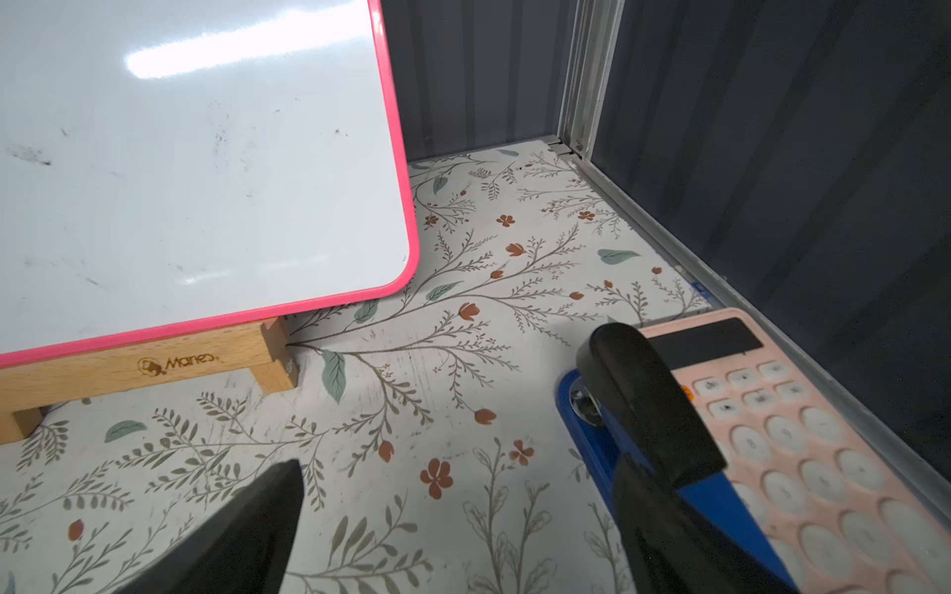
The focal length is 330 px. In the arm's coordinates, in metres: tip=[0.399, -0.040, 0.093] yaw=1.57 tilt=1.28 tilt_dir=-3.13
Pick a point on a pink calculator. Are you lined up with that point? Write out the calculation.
Pink calculator: at (802, 427)
Spot straight below the gripper: (472, 549)
Offset right in the picture ≈ 0.164 m
Offset up in the picture ≈ 0.042 m
Picture right, in the arm's axes = (cos(yaw), sin(yaw)) = (cos(1.57), sin(1.57)) = (0.001, 1.000)
Picture up, in the arm's axes = (-sin(yaw), cos(yaw)) = (-1.000, 0.001)
Move = offset right * picture right + offset up * picture up = 0.164 * (0.001, 1.000) + 0.042 * (-1.000, 0.001) = (-0.042, 0.164) m
New position = tip + move = (0.399, -0.040) + (-0.042, 0.164) = (0.357, 0.124) m
Distance to move = sqrt((-0.042)^2 + 0.164^2) = 0.169 m
Lined up (within 0.02 m)? 0.169 >= 0.02, so no
